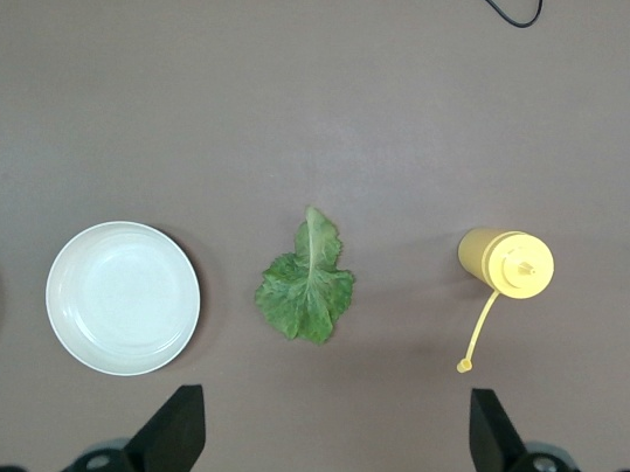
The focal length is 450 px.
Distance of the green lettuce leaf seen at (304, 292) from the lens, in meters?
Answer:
Roughly 0.582 meters
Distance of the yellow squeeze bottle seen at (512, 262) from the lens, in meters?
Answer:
Roughly 0.417 meters
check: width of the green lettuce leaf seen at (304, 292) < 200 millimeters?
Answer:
Yes
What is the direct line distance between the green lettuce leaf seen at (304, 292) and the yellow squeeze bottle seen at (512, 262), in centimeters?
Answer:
Roughly 27.6 centimeters
